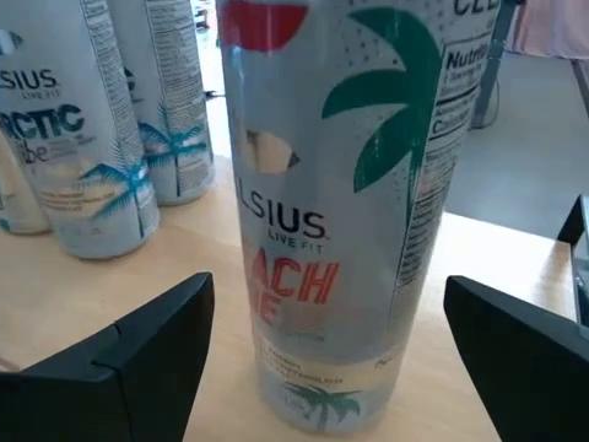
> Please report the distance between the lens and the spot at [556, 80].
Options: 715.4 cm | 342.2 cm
342.2 cm
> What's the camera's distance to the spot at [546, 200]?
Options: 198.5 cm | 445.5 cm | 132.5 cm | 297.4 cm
198.5 cm
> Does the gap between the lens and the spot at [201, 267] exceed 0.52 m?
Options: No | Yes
No
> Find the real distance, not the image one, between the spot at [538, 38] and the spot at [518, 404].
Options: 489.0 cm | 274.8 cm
489.0 cm
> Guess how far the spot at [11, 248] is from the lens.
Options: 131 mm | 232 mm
232 mm
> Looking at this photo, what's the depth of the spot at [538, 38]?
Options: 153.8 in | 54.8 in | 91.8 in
153.8 in
